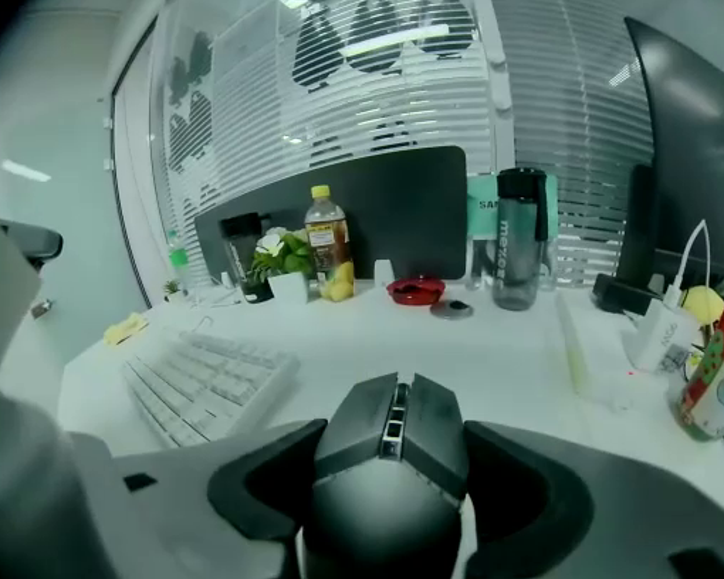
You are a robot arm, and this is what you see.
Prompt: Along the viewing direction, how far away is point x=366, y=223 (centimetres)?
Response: 41 cm.

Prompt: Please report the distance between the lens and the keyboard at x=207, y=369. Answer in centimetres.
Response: 20 cm.

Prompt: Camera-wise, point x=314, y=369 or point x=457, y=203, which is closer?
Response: Point x=314, y=369.

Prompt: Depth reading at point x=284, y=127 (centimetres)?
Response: 48 cm.

